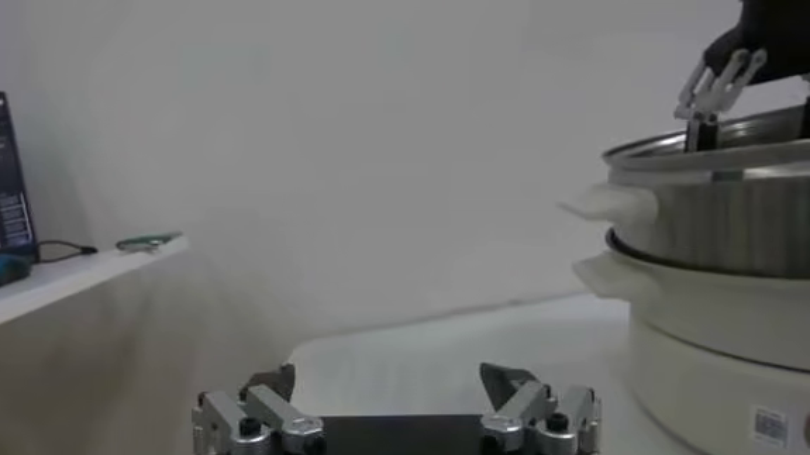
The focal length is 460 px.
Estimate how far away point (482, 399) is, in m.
0.471
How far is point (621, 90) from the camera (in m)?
0.618
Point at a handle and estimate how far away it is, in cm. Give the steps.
Pixel: (612, 278)
Edge pixels: (606, 298), (626, 264)
Size in pixels = √((626 − 606)² + (298 − 264)²) = 39 px
Physical size ≈ 3.1 cm
Depth = focal length × physical size / size in pixels = 460 × 3.1 / 39 = 36.6 cm
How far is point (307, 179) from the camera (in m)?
0.697
